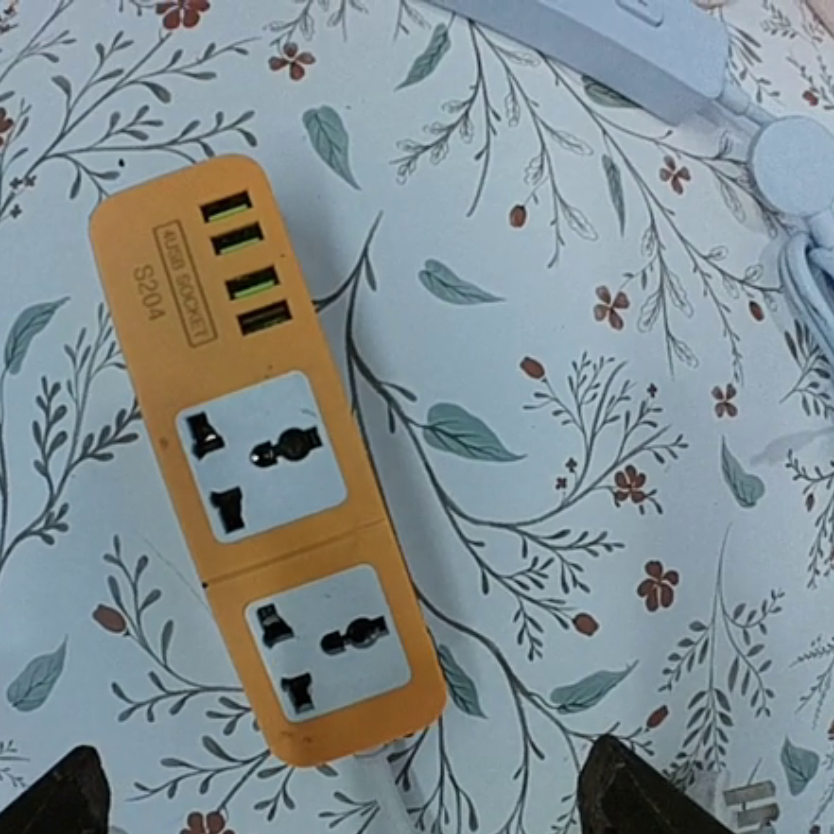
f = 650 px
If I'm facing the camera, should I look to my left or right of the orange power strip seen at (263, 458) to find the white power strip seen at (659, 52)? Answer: left
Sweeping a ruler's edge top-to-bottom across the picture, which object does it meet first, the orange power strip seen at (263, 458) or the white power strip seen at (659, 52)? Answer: the white power strip
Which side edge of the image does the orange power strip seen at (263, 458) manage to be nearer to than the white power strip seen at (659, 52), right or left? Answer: left
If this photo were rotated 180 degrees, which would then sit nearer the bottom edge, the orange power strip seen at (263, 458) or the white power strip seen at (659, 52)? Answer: the white power strip
